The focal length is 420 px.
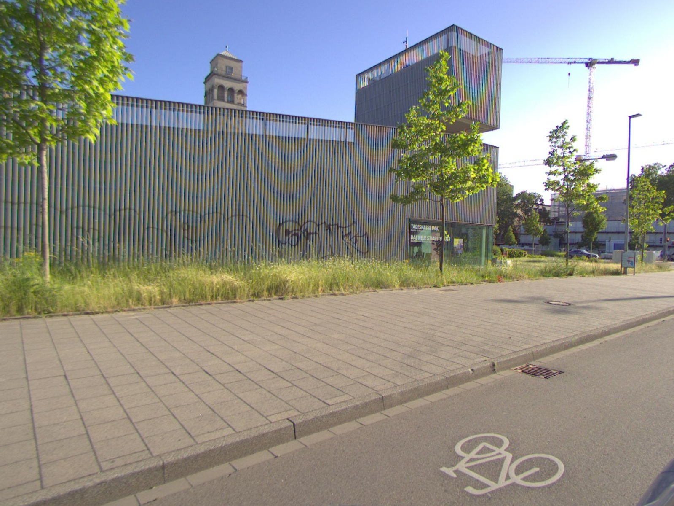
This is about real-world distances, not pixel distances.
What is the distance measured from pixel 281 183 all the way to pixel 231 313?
1106 centimetres

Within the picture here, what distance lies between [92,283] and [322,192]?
39.8 feet

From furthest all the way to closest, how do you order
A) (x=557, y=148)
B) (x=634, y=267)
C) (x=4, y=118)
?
(x=634, y=267), (x=557, y=148), (x=4, y=118)

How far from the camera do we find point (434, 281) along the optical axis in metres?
13.3

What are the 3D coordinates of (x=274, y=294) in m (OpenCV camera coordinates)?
(-1.42, 0.91, 9.60)

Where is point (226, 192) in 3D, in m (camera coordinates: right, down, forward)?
(-4.37, -2.30, 16.63)

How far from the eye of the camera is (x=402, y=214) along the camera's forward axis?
2175cm

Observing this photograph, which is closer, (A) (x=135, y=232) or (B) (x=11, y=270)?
(B) (x=11, y=270)

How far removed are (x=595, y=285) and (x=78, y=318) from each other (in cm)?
1533

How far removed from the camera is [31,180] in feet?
43.5

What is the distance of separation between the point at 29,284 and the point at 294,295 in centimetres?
488

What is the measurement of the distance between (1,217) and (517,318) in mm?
14590

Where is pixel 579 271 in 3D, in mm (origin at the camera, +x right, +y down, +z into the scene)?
(11999, 894, 20247)

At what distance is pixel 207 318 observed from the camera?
23.3 feet

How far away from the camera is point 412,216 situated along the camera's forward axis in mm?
22125

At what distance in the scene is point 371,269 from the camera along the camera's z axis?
1363cm

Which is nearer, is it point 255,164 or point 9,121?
point 9,121

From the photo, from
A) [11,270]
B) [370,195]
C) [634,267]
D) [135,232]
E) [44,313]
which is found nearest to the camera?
[44,313]

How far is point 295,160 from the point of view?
18.3 meters

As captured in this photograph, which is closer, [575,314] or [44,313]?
[44,313]

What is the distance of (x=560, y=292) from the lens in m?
12.2

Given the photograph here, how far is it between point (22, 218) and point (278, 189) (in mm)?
8656

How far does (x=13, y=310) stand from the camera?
6740 mm
